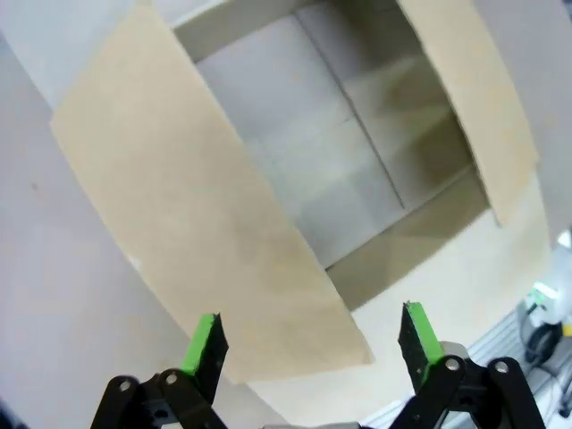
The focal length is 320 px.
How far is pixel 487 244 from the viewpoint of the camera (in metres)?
0.241

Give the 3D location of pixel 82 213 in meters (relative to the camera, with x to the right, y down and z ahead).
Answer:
(-0.193, -0.008, 0.279)

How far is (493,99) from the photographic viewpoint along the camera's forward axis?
0.197 m

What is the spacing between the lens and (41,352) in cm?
27.7

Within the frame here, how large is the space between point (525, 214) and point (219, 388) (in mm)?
380

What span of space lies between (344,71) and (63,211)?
0.330 m

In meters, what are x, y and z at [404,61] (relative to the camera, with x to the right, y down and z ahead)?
(0.145, -0.185, 0.324)

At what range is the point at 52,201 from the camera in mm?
267

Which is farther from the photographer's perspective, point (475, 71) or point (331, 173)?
point (331, 173)

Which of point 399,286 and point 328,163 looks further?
point 328,163

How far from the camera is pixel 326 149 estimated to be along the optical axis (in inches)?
13.44

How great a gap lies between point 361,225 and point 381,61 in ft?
0.629

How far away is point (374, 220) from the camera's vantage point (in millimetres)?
367

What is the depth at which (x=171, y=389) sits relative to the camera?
91 mm

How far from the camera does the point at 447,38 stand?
0.580 feet

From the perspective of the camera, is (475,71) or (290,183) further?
(290,183)

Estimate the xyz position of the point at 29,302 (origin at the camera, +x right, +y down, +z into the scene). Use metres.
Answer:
(-0.267, 0.087, 0.268)

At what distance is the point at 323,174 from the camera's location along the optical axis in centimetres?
34.5

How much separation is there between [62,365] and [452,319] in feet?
1.351

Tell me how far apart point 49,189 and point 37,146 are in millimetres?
46

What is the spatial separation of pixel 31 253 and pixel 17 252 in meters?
0.019
